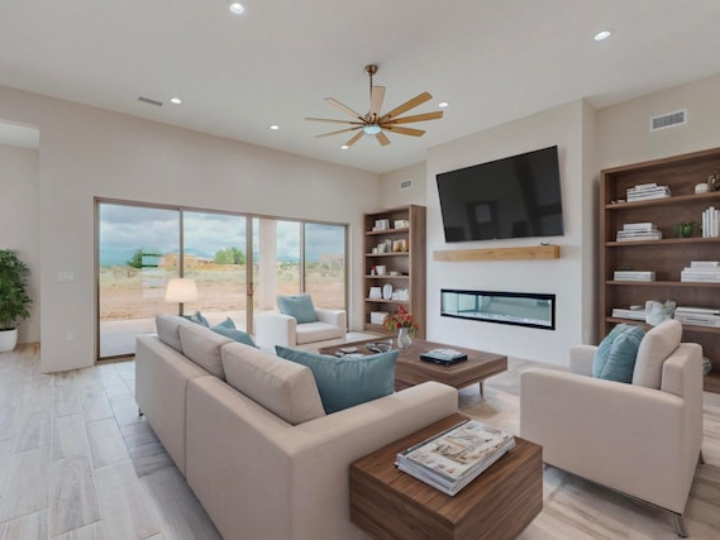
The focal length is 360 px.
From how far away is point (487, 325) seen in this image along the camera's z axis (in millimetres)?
5000

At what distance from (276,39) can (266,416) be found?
306 centimetres

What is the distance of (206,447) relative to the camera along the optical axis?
5.48ft

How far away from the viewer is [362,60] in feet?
11.0

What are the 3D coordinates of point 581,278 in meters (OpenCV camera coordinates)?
(2.59, 0.10, 4.09)

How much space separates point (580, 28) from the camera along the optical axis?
9.32 feet

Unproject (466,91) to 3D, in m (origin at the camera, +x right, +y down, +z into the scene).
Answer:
(1.19, -1.99, 3.93)

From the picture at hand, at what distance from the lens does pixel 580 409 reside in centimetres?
187

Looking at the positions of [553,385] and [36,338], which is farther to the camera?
[36,338]

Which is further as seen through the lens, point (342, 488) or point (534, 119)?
point (534, 119)

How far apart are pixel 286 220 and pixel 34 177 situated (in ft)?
13.0

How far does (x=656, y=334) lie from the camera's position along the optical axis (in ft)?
5.90

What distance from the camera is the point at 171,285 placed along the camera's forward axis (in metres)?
4.20

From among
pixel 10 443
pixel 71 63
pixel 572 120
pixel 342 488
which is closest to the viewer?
pixel 342 488

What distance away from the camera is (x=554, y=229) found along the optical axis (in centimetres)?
427

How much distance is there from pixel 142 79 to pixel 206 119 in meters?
1.04

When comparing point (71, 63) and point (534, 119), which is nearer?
point (71, 63)

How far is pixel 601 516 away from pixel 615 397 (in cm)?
58

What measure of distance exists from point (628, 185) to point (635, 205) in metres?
0.44

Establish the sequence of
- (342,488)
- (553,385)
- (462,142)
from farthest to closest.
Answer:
(462,142) → (553,385) → (342,488)

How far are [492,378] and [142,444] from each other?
321 centimetres

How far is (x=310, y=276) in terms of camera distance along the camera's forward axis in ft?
21.7

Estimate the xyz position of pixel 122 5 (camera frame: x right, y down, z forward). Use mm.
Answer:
(-1766, -1969, 2694)
